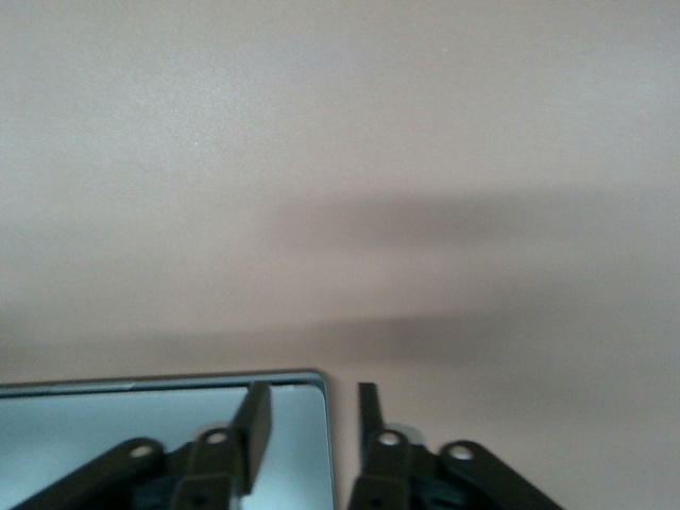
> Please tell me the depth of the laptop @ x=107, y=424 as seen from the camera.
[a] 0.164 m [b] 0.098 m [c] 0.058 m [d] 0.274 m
[d] 0.274 m
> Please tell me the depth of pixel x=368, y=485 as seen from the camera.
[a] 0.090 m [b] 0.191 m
[a] 0.090 m
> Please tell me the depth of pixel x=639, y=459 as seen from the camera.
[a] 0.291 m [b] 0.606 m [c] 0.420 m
[a] 0.291 m
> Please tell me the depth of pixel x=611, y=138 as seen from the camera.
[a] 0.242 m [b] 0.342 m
[a] 0.242 m
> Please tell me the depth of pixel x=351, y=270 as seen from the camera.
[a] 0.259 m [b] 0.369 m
[a] 0.259 m
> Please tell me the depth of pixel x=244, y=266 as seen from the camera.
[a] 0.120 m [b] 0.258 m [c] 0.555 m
[b] 0.258 m
